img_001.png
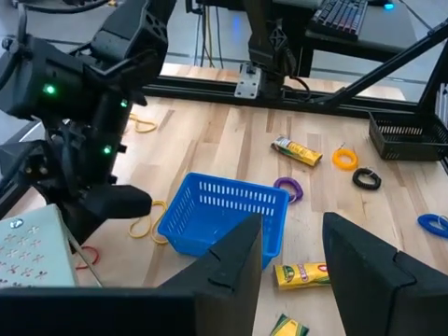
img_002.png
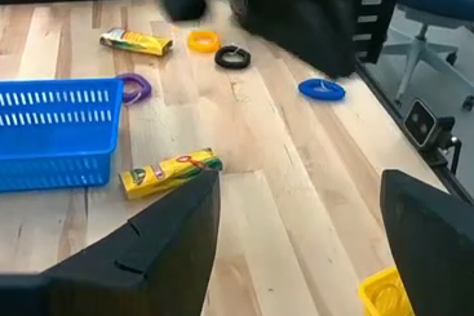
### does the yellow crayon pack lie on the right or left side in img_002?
left

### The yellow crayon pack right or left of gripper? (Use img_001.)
right

